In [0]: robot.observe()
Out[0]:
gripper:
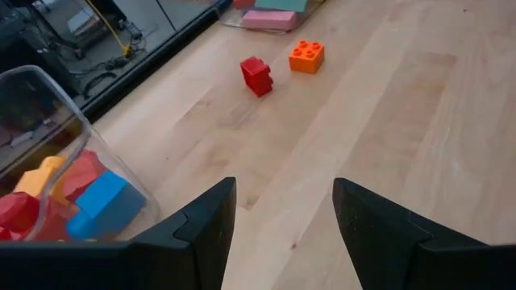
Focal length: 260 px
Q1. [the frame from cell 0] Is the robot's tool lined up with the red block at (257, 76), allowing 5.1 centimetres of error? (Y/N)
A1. Y

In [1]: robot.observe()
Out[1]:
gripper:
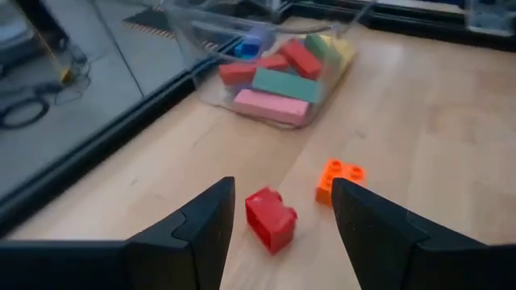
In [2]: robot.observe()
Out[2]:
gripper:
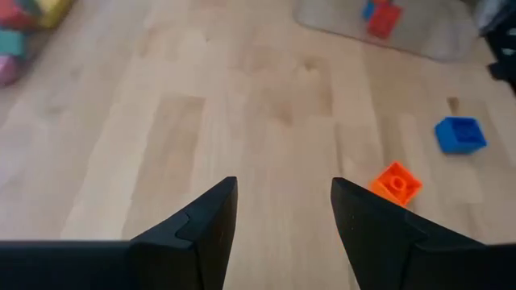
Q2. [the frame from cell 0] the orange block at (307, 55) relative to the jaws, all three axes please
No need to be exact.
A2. Go 4 centimetres to the right, 5 centimetres up and 21 centimetres forward.

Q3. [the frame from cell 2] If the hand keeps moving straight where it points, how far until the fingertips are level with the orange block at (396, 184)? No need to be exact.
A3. The orange block at (396, 184): 11 centimetres.

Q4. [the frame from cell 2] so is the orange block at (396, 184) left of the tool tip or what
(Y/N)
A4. N

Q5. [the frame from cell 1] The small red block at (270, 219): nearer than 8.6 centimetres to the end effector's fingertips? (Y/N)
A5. Y

